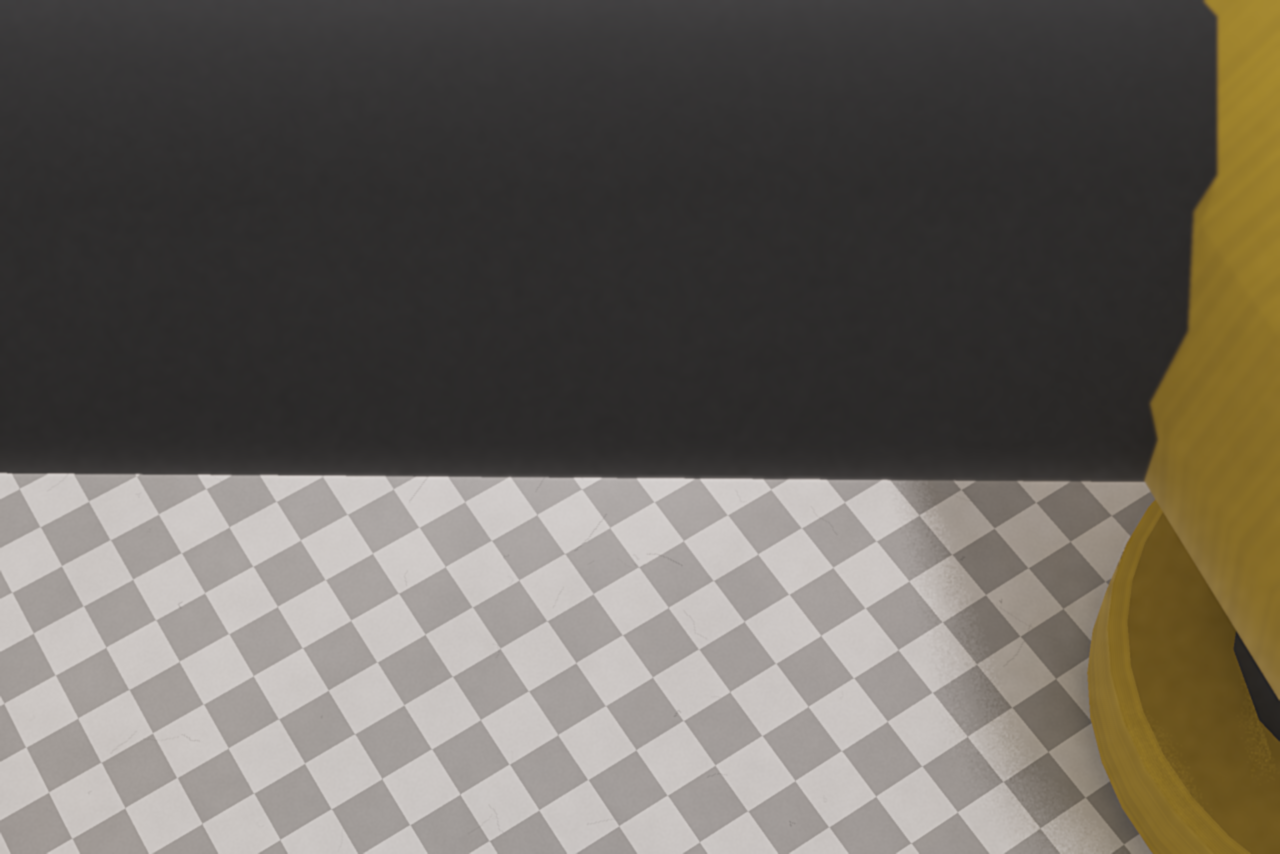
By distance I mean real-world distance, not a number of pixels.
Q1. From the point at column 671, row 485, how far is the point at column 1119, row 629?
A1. Around 12.9 cm

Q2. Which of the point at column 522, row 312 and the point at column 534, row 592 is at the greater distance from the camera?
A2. The point at column 534, row 592

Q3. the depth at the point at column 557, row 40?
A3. Around 22.7 cm

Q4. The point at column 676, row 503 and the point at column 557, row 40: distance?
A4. Around 29.4 cm

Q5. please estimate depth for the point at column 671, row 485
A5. Around 51.5 cm

